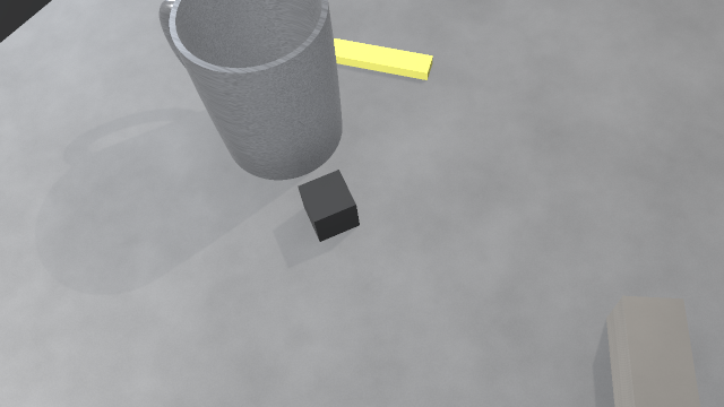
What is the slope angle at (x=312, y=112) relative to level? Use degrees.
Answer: 88°
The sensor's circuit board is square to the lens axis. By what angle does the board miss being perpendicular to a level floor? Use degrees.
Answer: 61°
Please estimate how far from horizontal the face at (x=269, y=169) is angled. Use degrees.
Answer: 87°
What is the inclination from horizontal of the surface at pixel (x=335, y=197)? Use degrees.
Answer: 0°
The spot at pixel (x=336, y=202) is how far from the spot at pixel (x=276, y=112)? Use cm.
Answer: 7 centimetres
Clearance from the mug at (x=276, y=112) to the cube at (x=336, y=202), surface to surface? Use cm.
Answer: 2 centimetres
